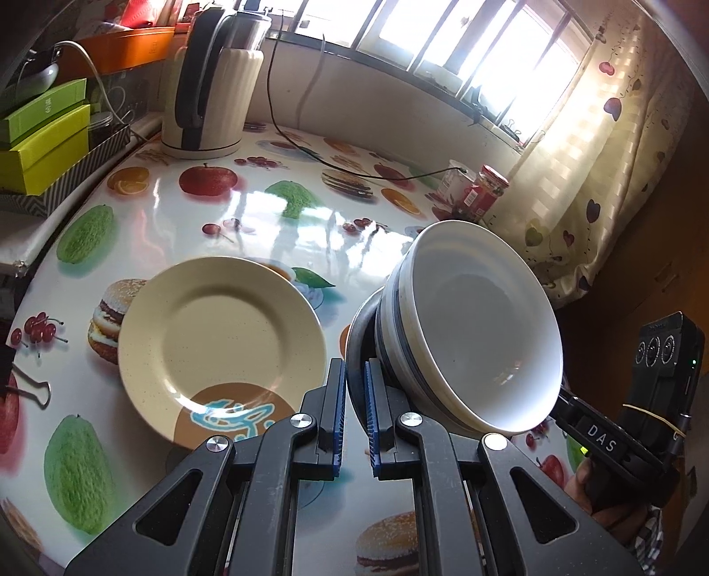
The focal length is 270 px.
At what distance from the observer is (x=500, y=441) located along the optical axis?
0.207 ft

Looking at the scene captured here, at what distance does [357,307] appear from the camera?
0.892 feet

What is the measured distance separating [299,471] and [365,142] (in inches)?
26.12

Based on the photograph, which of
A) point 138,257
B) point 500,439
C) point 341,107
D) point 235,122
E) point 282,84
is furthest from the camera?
point 341,107

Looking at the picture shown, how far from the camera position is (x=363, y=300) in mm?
281

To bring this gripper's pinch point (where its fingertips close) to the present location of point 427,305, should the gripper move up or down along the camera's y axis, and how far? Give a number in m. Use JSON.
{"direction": "up", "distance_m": 0.030}

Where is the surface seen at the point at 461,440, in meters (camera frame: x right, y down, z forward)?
(0.033, 0.043, 0.070)

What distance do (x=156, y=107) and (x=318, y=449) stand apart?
28.23 inches

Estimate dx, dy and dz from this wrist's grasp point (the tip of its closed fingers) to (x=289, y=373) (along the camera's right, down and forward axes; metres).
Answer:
(-0.042, 0.017, 0.046)

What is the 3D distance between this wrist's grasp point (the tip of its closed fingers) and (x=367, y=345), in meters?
0.014

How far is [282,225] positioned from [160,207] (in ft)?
0.501

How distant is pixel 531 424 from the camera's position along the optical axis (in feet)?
0.298

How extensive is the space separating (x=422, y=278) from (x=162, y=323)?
17.3cm

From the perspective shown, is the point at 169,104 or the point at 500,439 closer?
the point at 500,439

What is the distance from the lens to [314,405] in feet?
0.289

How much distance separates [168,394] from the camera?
133 millimetres

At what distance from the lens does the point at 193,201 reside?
0.882ft

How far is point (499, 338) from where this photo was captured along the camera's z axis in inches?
5.83

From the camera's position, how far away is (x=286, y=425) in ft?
0.247

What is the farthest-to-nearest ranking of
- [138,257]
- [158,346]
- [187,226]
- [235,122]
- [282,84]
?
[282,84] > [235,122] > [187,226] > [138,257] > [158,346]

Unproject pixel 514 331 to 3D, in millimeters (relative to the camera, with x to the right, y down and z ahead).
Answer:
(100, 21, 146)

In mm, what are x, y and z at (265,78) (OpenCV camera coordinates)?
(-184, -463, 416)

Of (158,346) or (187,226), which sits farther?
(187,226)

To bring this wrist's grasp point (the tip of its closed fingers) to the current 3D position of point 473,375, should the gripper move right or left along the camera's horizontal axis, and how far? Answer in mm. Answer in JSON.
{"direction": "right", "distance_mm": 71}

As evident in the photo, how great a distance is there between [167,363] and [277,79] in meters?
0.578

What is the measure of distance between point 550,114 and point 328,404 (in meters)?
0.802

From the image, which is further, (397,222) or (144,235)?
(397,222)
